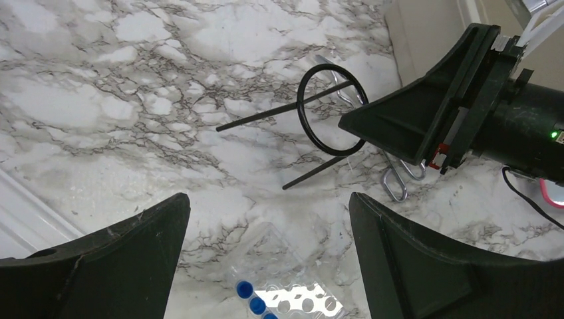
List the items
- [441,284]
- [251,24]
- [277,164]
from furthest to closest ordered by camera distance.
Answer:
[251,24]
[277,164]
[441,284]

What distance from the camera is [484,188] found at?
1.520ft

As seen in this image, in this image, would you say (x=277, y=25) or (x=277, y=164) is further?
(x=277, y=25)

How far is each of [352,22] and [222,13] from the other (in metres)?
0.195

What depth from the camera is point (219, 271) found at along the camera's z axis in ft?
1.035

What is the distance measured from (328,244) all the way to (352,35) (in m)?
0.306

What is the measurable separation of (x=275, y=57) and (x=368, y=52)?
0.152m

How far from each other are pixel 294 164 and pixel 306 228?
0.264 feet

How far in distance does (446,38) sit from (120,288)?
40.1cm

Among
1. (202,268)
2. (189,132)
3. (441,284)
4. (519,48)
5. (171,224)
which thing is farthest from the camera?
(189,132)

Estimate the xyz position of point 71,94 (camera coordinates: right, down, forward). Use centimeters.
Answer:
(-22.5, -7.2, 30.0)

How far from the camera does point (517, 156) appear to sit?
0.183 m

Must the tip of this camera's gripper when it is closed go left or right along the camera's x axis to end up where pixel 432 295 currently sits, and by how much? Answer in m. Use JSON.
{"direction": "right", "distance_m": 0.044}

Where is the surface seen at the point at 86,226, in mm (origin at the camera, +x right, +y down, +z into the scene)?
(-198, 63, 284)

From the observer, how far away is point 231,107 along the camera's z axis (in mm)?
353

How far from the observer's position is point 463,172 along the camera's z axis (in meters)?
0.454

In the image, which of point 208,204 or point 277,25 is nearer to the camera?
point 208,204

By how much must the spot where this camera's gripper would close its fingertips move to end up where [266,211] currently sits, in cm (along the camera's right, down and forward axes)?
(-1.5, 3.9, 19.4)

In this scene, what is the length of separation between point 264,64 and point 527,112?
0.286 meters

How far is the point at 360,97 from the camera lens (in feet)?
1.323

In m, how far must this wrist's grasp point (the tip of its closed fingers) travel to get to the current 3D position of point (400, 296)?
0.077

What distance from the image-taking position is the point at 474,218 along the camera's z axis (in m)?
0.445

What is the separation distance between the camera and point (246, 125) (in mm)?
354

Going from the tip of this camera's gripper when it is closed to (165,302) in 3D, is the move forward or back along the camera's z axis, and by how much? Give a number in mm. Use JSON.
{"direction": "back", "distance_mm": 30}

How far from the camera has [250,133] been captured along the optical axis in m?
0.354

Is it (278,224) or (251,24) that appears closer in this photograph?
(278,224)

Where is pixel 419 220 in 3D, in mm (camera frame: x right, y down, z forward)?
(193, 82, 411)
